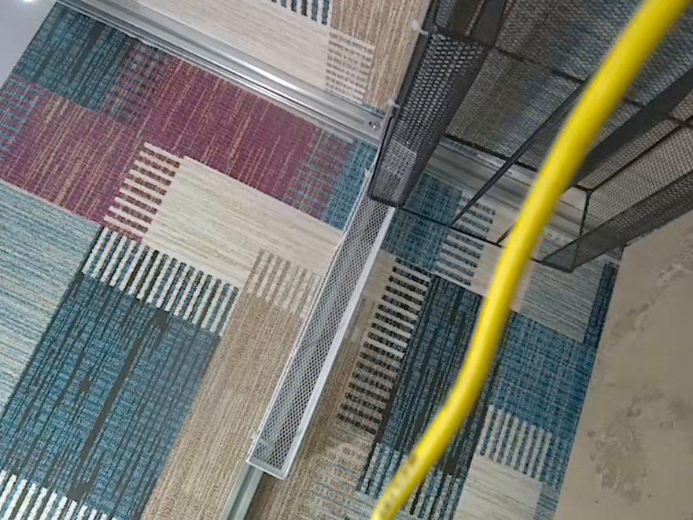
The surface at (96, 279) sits 0.75 m from the camera.
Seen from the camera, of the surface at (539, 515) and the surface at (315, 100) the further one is the surface at (315, 100).
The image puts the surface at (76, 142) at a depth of 0.80 m.
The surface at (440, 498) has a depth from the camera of 0.72 m.
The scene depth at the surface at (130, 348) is 0.73 m.
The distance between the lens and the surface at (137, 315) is 0.74 m.
